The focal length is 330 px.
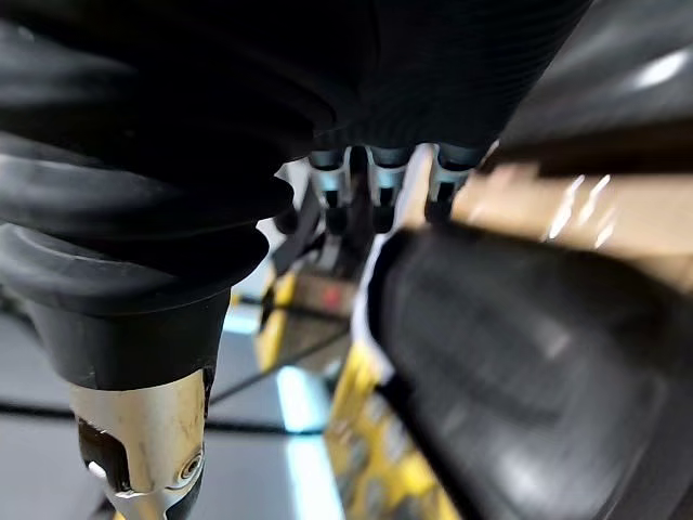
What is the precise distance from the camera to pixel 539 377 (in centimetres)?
15.9

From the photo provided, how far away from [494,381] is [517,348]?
0.073 ft

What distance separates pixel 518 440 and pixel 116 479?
169 millimetres

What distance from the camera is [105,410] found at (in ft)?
0.215

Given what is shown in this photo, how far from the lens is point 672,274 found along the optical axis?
12.4cm

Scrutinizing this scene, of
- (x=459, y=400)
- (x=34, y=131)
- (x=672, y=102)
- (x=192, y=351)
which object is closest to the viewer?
(x=34, y=131)

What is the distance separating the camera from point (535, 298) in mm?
166

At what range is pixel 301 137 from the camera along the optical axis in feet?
0.207

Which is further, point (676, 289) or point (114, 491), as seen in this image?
point (676, 289)

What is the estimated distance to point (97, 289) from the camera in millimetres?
50

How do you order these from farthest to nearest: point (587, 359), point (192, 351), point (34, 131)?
point (587, 359), point (192, 351), point (34, 131)

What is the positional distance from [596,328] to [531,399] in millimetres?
45

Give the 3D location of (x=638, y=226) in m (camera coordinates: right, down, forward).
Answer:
(0.124, -0.019, 0.133)

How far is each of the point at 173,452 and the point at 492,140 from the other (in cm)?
11.4

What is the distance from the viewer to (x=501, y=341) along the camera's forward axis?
17.5 cm

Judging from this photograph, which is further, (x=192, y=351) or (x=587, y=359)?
(x=587, y=359)

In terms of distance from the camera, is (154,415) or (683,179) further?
(683,179)

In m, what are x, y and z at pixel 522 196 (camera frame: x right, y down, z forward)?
(0.103, -0.042, 0.182)

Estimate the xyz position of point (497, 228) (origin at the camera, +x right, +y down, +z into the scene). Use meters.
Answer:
(0.095, -0.026, 0.194)

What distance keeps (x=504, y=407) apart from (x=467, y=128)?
0.482ft

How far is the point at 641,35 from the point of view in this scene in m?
0.119

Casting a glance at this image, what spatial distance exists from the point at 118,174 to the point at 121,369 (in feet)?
0.120

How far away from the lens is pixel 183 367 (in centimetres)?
6.9
